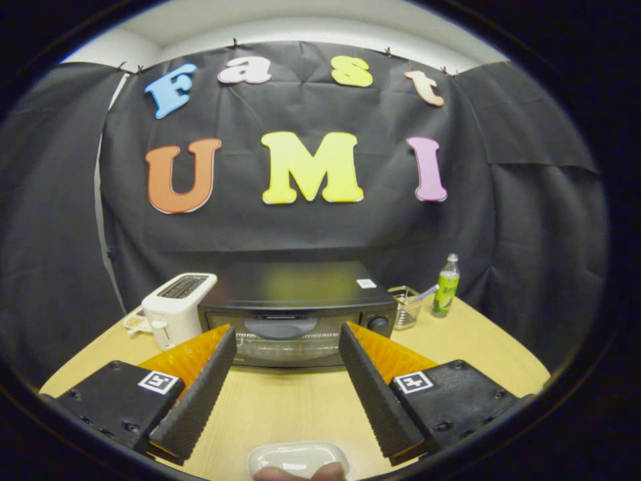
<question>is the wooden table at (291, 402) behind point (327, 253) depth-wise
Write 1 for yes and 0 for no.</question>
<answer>0</answer>
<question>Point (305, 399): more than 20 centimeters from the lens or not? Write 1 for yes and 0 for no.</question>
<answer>1</answer>
